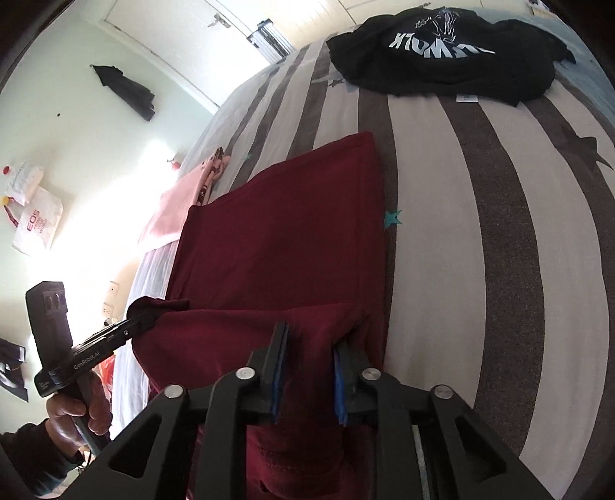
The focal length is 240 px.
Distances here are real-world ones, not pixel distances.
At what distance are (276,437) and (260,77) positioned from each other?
3.022 ft

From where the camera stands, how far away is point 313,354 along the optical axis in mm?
105

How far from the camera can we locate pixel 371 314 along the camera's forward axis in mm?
135

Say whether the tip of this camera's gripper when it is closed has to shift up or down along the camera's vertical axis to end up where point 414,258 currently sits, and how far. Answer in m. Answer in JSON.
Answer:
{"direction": "up", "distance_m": 0.042}

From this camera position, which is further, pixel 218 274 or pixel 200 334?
pixel 218 274

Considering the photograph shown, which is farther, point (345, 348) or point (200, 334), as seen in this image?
point (200, 334)

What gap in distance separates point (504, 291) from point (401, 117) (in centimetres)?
19.9

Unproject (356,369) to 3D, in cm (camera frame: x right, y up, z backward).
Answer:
(1.9, -3.9, -8.3)

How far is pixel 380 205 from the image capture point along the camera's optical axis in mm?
166

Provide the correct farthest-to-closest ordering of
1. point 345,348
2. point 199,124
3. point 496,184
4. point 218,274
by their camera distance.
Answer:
point 199,124, point 218,274, point 496,184, point 345,348

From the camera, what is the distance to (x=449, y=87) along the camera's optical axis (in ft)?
0.552

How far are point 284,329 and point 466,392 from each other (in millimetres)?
106

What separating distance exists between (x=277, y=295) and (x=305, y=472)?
5.05 inches

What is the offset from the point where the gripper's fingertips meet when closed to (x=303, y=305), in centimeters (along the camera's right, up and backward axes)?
(-0.4, 1.0, -3.8)

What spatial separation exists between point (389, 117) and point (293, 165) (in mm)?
121

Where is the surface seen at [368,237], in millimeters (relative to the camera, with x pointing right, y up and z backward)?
(41, 21, -158)

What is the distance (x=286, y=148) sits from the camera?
0.963 feet

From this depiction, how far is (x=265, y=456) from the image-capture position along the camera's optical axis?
0.097 m

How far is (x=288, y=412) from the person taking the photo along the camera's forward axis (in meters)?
0.104

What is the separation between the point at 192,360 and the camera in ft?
0.559

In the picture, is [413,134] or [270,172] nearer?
[413,134]

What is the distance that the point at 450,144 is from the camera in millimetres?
157

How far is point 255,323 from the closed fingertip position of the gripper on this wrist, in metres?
0.048

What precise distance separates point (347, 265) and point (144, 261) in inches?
21.58

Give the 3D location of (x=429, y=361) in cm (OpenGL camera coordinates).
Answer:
(6.9, -5.3, -11.5)

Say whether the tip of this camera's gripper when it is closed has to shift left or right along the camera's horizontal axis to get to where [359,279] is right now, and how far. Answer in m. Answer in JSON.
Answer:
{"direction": "right", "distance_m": 0.032}

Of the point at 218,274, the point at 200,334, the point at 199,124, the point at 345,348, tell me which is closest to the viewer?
the point at 345,348
